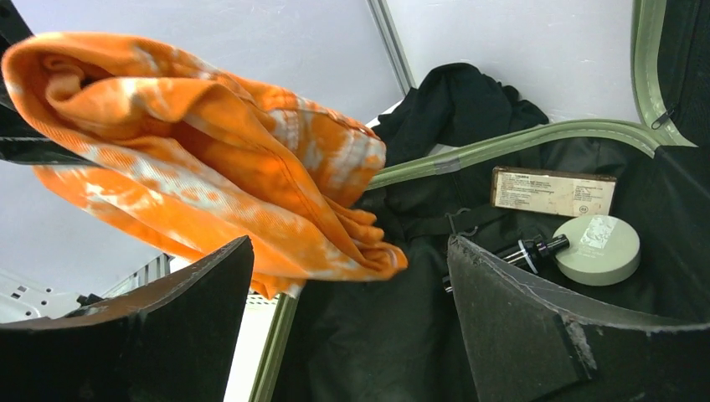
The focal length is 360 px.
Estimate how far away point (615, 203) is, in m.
0.39
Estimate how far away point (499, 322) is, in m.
0.10
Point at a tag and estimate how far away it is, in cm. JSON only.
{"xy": [546, 192], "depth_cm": 42.4}
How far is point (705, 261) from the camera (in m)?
0.28
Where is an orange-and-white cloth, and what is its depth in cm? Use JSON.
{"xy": [230, 161], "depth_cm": 20.4}
